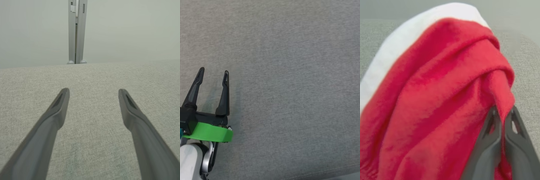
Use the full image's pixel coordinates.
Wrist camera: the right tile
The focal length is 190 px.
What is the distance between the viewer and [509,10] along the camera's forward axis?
0.591 m

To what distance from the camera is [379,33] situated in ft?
0.902

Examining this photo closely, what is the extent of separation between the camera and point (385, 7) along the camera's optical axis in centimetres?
56.7

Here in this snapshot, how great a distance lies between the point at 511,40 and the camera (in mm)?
315

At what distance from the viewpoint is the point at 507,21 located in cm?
62.1

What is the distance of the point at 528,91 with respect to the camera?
0.801ft

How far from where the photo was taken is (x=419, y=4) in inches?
22.15

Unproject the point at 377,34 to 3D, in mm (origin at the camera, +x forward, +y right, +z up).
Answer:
(273, -92, 73)

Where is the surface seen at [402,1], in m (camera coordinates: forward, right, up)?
(0.555, -0.124, 0.241)

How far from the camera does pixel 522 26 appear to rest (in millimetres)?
642

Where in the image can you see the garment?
[424,110]
